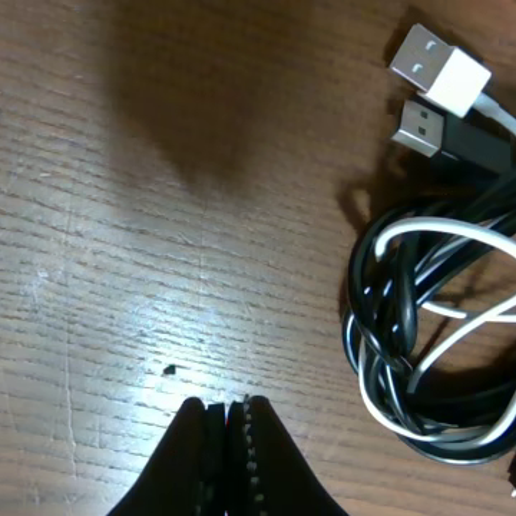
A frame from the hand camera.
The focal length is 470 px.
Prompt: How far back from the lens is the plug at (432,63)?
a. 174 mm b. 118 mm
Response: b. 118 mm

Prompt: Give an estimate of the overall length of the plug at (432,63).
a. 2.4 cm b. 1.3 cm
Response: a. 2.4 cm

